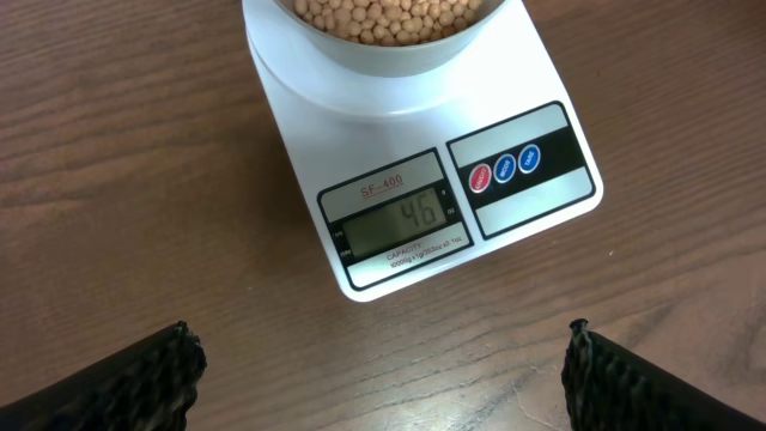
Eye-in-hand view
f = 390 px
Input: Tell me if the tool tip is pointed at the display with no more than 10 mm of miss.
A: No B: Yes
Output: A
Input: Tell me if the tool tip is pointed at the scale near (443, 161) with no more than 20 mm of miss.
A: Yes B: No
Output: B
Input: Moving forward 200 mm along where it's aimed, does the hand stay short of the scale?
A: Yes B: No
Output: B
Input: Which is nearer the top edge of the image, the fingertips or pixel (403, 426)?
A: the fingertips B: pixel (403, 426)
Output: A
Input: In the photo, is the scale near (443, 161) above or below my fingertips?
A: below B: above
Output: B
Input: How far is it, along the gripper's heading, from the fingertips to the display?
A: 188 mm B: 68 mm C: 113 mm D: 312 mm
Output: C
